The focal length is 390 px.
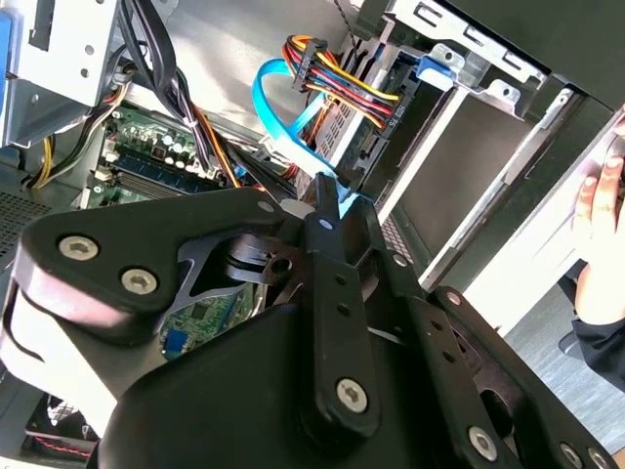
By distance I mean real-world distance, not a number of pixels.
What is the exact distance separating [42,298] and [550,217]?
1.557ft

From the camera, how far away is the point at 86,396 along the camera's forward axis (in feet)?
0.213

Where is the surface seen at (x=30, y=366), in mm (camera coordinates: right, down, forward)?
(-55, 26, 75)

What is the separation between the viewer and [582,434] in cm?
8.6

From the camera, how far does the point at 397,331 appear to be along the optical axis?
0.325 ft

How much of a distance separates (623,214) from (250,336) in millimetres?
434

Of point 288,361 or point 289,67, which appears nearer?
point 288,361

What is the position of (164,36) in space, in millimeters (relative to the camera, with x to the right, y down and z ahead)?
(-76, -101, 198)

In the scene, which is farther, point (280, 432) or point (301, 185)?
point (301, 185)

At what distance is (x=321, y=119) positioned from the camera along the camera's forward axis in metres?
0.271

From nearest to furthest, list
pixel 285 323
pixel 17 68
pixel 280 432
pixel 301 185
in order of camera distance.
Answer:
pixel 280 432, pixel 285 323, pixel 17 68, pixel 301 185

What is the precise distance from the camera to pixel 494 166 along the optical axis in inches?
9.33

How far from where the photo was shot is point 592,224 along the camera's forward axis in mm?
403

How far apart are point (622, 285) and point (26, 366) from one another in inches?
22.44

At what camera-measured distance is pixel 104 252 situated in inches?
2.79

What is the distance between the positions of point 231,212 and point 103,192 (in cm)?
30.4

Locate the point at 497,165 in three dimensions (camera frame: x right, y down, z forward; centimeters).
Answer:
(11.3, -4.1, 23.4)

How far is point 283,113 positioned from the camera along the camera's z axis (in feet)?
1.130

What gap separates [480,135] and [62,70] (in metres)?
0.243

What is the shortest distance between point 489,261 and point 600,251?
28.4 centimetres

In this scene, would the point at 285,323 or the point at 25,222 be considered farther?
the point at 25,222

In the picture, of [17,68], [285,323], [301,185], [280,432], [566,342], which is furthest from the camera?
[566,342]

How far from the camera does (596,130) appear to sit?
0.609 ft
